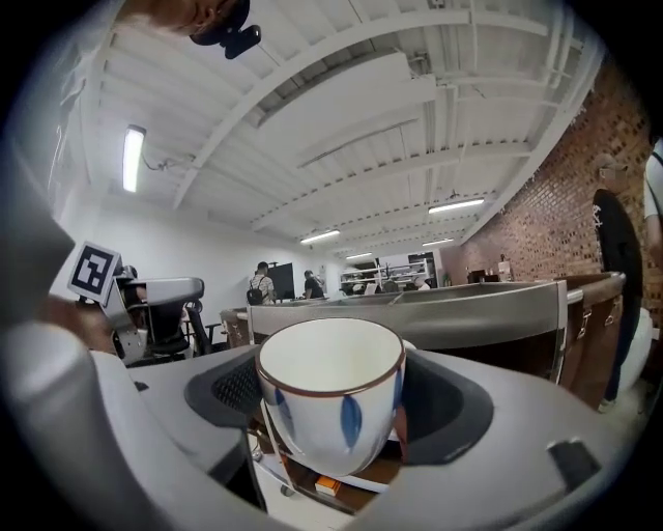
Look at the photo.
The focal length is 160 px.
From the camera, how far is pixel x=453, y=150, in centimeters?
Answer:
approximately 168.2 centimeters
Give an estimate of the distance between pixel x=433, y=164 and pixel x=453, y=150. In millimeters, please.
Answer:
approximately 408 millimeters
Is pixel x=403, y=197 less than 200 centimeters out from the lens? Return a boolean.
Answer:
false
